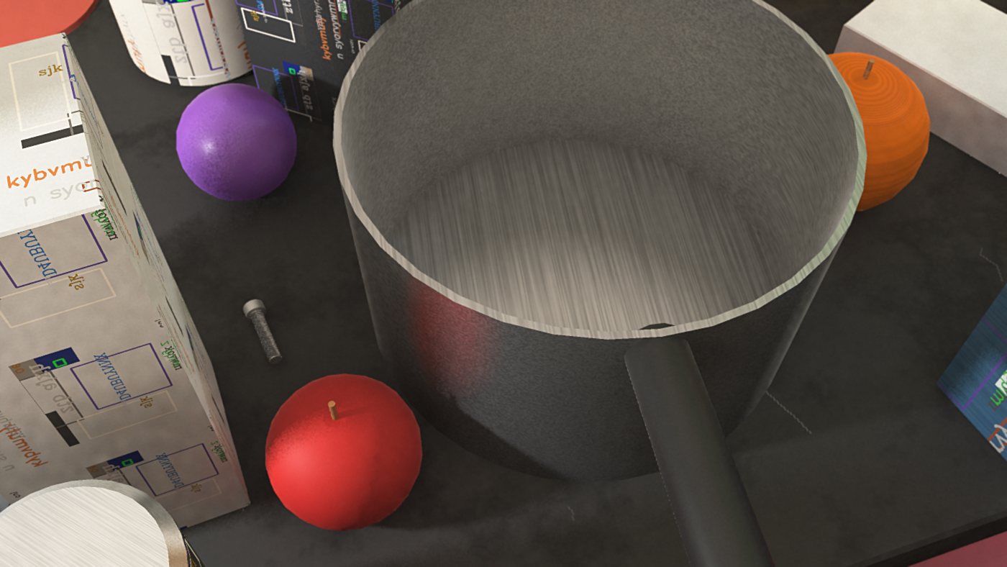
the ball grasp width = 5.5cm
sensor-to-pot distance = 49.2cm
distance between the pot at (598, 230) and the bolt at (262, 329) = 16.6cm
distance camera to the bolt = 45.4cm
